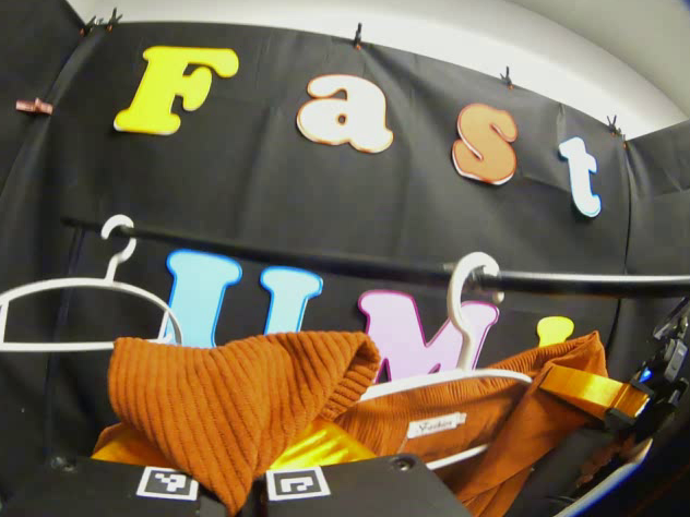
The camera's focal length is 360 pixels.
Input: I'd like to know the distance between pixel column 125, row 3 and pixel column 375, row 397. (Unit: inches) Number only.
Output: 73.0
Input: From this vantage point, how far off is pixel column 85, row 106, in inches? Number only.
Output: 26.2
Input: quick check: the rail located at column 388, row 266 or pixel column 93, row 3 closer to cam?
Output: rail located at column 388, row 266
